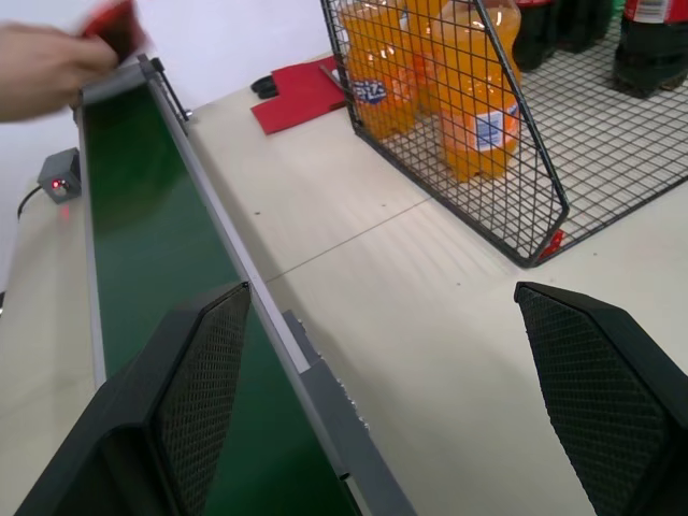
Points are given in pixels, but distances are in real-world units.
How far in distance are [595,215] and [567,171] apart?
0.174ft

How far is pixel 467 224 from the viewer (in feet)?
1.05

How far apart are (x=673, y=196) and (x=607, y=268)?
3.30 inches

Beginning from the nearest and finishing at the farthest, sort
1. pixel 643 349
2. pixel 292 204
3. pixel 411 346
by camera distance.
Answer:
pixel 643 349, pixel 411 346, pixel 292 204

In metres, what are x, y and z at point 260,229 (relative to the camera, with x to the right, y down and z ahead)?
(-0.075, -0.028, 0.382)

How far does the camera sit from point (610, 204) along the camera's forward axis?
29.9 centimetres

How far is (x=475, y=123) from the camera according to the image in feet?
0.99

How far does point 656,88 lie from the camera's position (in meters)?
0.37

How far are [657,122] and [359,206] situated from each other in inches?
10.08

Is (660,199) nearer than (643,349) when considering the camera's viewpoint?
No

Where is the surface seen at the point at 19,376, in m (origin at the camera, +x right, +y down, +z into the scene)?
(-0.258, 0.093, 0.335)

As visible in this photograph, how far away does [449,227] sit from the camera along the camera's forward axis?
12.78 inches

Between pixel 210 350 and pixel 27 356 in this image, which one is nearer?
pixel 210 350

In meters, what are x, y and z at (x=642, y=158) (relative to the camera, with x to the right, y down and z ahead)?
(0.228, -0.078, 0.322)

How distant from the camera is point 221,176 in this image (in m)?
0.46

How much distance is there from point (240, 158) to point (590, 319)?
454 mm

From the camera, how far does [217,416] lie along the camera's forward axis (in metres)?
0.08

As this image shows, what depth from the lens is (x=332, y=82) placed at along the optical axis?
0.53m

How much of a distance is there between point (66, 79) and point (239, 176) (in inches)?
6.69

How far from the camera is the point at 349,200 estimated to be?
378mm

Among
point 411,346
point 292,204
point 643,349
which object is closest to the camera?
point 643,349

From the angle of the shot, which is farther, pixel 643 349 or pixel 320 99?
pixel 320 99

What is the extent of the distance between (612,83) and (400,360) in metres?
0.35
